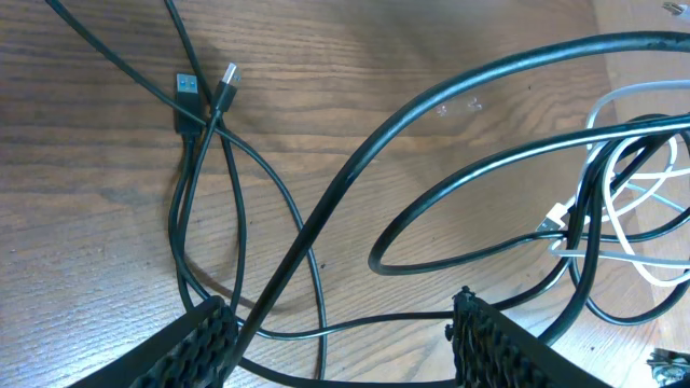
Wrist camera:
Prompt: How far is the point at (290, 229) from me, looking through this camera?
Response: 26.4 cm

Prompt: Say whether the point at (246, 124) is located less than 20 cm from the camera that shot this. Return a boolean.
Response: false

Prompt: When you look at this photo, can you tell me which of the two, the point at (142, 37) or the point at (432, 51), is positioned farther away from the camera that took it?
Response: the point at (432, 51)

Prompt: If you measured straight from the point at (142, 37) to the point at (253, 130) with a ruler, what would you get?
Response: 8.9 cm

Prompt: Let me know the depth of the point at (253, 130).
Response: 25.5 cm

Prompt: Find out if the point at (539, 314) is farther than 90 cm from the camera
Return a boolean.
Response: false

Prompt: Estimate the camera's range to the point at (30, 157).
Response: 18.3 cm

